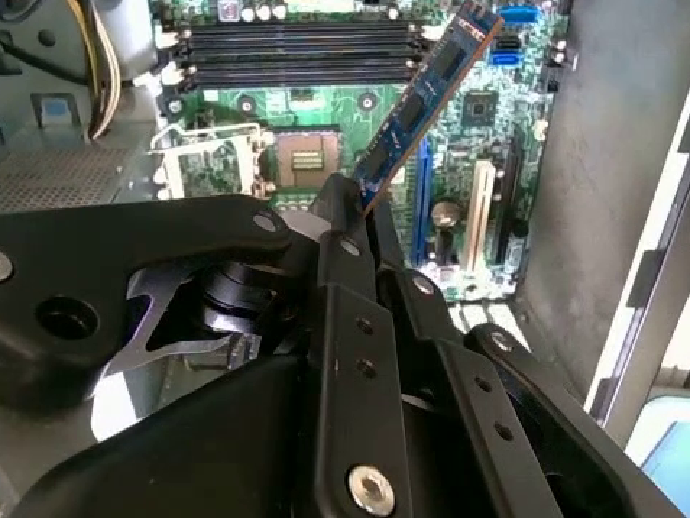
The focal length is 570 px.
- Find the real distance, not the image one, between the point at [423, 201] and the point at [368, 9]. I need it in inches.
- 5.2 inches
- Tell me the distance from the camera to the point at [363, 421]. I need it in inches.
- 2.9 inches
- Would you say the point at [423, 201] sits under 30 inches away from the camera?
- yep
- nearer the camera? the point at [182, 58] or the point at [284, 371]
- the point at [284, 371]
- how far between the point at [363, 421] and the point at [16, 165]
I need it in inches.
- 12.0 inches
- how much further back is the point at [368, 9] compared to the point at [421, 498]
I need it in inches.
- 9.6 inches
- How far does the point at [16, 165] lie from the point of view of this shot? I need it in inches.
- 12.1 inches
